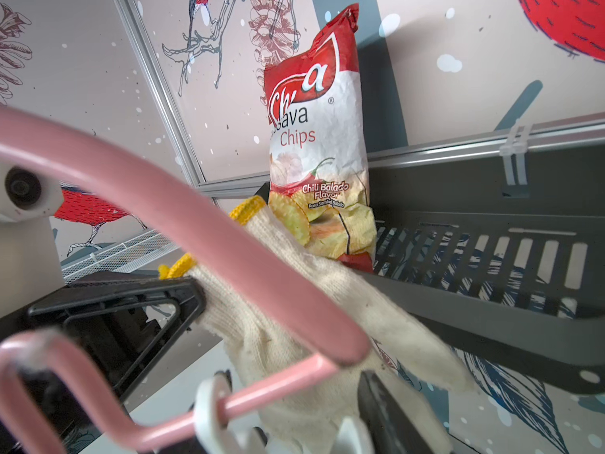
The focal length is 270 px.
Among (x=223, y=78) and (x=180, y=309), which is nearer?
(x=180, y=309)

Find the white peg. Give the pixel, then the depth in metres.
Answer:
(212, 404), 0.075 metres

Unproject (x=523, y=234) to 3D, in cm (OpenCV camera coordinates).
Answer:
(17.2, 0.6, 21.6)

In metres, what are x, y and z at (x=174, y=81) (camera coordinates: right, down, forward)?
(-0.328, -0.346, 0.667)

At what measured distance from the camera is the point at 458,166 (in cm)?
23.3

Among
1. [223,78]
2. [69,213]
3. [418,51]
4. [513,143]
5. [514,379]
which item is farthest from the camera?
[69,213]

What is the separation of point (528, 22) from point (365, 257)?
0.719 ft

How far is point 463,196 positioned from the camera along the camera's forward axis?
249mm

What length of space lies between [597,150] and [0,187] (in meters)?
0.329

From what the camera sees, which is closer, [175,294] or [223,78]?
[175,294]

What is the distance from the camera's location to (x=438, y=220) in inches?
10.66

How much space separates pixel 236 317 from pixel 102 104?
0.754 m

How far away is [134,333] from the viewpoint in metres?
0.152

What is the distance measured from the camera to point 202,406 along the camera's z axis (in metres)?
0.073

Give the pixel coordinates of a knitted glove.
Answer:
(280, 322)

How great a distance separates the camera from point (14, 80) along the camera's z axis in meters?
0.544

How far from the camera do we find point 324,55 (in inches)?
9.52

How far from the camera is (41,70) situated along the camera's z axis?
0.569m
